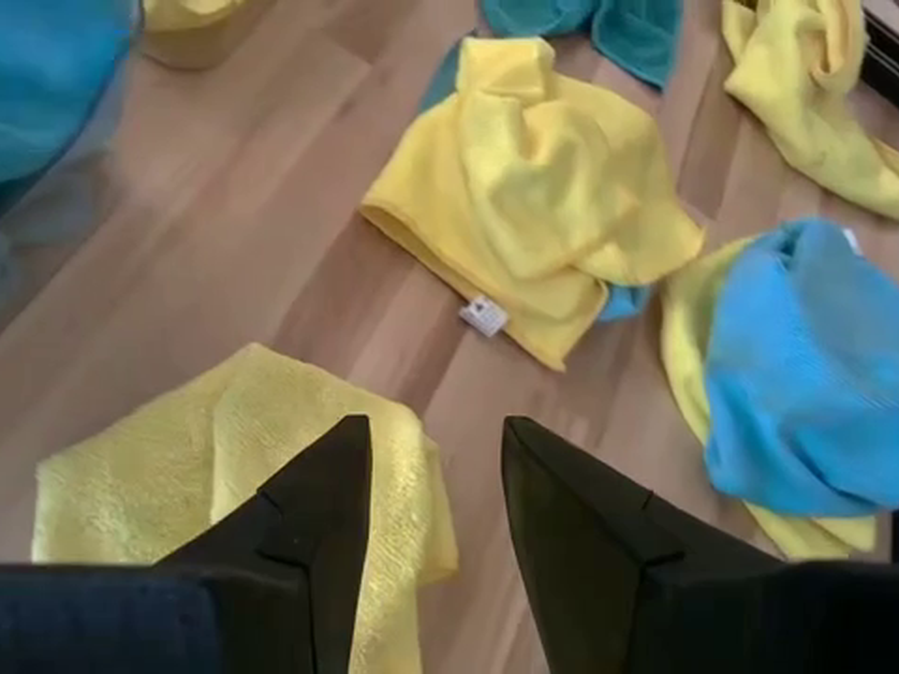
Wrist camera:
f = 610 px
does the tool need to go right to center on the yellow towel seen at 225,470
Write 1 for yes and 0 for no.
0
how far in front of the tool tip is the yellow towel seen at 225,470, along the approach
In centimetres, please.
about 11.5 cm
